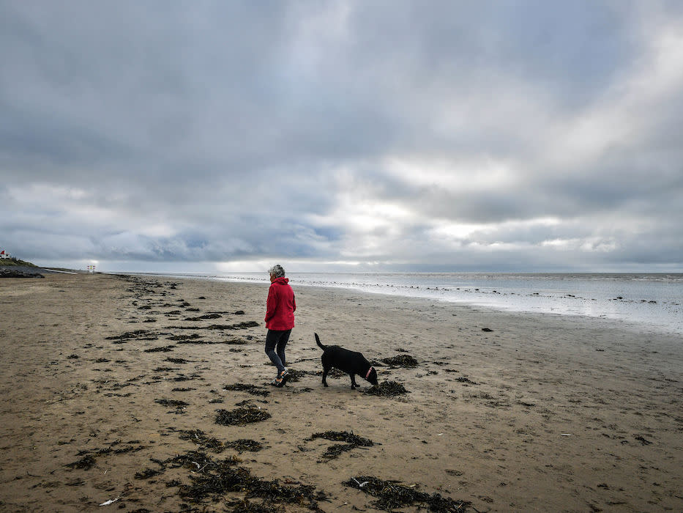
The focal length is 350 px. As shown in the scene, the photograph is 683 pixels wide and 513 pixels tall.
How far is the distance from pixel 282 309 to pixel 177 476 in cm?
427

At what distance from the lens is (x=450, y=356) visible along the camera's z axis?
11.7m

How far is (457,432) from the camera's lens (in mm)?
5890

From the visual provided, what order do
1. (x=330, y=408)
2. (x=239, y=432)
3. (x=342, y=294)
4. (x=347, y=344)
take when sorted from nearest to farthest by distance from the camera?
(x=239, y=432) < (x=330, y=408) < (x=347, y=344) < (x=342, y=294)

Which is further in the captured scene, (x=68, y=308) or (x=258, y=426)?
(x=68, y=308)

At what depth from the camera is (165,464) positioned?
14.5ft

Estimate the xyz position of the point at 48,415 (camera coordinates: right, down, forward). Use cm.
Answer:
(-469, 256, 571)

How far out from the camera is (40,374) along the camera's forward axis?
7712mm

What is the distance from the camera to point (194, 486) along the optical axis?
13.1ft

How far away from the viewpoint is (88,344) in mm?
10515

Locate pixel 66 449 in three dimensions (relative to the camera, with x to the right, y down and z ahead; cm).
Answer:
(-362, 255, 469)

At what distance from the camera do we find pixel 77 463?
4.34m

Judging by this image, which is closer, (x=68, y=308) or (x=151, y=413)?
(x=151, y=413)

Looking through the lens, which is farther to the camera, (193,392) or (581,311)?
(581,311)

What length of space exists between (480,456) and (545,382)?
5040 millimetres

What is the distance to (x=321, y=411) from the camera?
6.60 meters

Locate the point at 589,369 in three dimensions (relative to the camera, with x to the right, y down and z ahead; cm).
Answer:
(731, 335, 1039)

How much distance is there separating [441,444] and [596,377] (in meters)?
6.91

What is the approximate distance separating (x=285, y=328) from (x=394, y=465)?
13.6 ft

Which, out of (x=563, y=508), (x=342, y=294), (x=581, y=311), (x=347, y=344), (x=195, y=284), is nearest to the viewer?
(x=563, y=508)

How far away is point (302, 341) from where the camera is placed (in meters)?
12.9

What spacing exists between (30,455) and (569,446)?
7.59 m

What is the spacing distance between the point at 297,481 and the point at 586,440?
4832 millimetres
